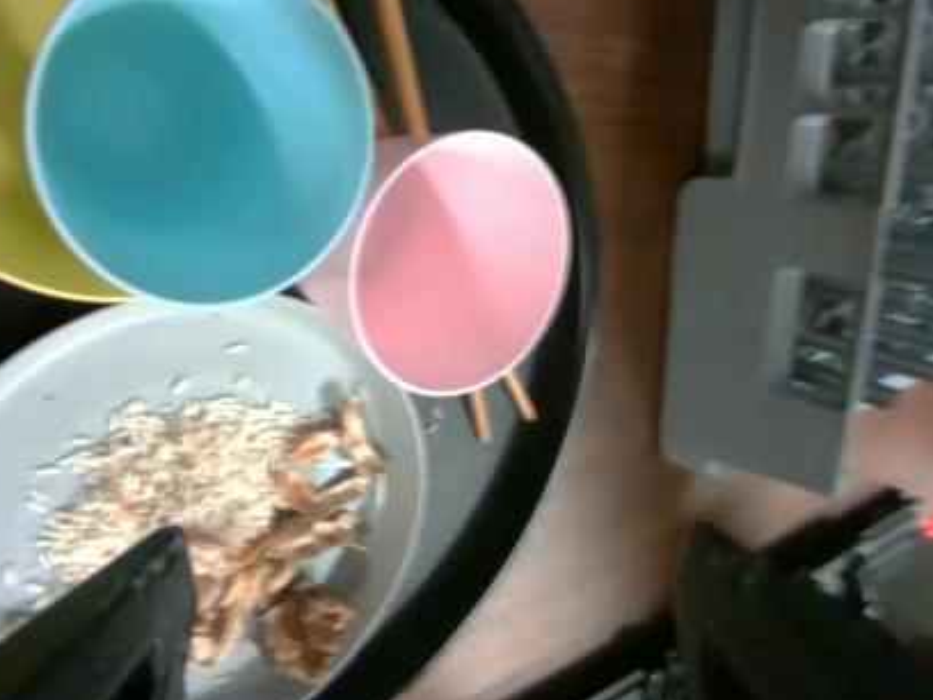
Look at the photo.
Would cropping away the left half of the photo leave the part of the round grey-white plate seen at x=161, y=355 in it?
no
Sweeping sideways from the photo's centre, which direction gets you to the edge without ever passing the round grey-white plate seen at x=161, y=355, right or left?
right
